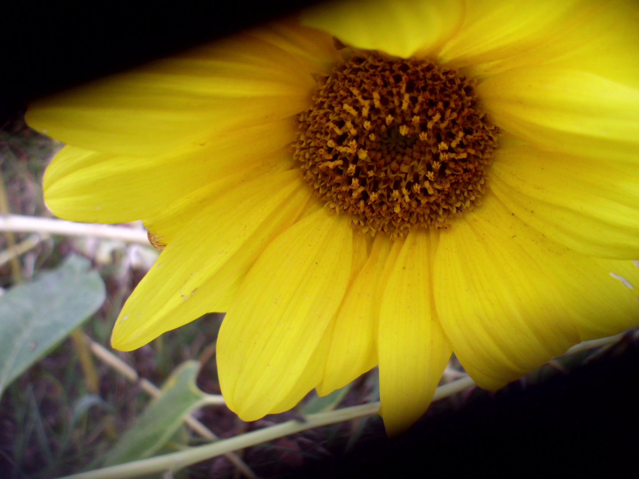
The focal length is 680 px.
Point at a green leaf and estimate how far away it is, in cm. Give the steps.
Location: (161, 417)
Endpoints: (114, 464), (199, 363)
Size in pixels = √((199 − 114)² + (464 − 363)²) = 132 px
True size ≈ 3.3 cm
Depth = focal length × true size / size in pixels = 680 × 3.3 / 132 = 17.0 cm
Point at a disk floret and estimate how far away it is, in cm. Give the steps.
Location: (395, 144)
Endpoints: (299, 119), (485, 167)
Size in pixels = √((485 − 299)² + (167 − 119)²) = 192 px
True size ≈ 3.4 cm
Depth = focal length × true size / size in pixels = 680 × 3.4 / 192 = 12.0 cm
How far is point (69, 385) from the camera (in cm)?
19.8
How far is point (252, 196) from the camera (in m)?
0.12
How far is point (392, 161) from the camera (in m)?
0.12
